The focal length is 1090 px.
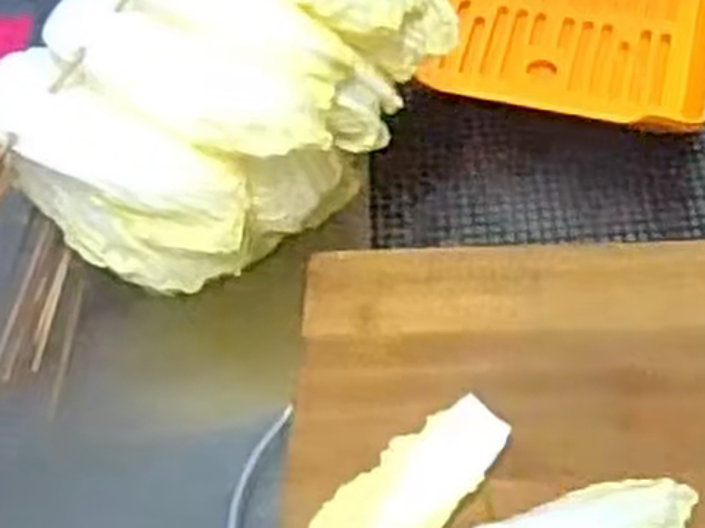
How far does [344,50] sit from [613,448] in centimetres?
22.7

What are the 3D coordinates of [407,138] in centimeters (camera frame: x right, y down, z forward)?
(3.4, -7.8, 67.1)

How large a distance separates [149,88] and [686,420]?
0.974ft

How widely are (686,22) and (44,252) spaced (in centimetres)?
41.1

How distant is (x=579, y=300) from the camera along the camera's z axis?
0.545 metres

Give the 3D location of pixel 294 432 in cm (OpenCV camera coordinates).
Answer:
(-2.5, 7.6, 51.7)

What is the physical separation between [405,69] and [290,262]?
13.2 centimetres

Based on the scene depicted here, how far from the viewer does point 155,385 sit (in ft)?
1.935

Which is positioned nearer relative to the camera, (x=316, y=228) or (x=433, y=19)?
(x=433, y=19)

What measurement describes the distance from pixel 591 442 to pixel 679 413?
48mm

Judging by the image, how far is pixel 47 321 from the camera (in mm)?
582

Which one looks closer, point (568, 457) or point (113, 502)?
point (568, 457)

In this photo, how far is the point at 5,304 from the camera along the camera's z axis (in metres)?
0.577

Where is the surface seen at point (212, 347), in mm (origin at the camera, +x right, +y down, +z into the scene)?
(-72, 43, 600)

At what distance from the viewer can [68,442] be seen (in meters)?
0.572

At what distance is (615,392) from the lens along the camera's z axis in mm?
523

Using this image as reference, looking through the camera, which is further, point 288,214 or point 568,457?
point 288,214

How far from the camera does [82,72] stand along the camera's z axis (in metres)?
0.511

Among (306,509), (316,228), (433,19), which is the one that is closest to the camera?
(306,509)

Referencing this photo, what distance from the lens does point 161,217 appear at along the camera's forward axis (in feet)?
1.706

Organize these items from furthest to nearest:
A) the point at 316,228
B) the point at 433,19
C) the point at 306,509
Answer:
the point at 316,228
the point at 433,19
the point at 306,509

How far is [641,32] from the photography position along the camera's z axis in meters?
0.686

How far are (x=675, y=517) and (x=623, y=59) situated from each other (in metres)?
0.327
